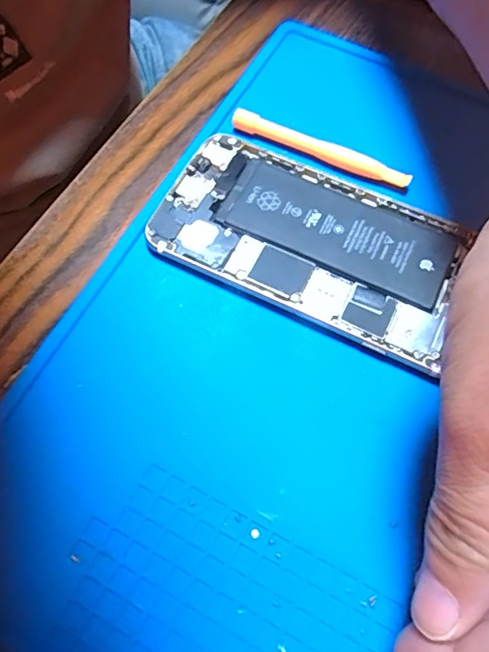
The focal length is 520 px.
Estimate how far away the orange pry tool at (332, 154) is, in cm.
22.8
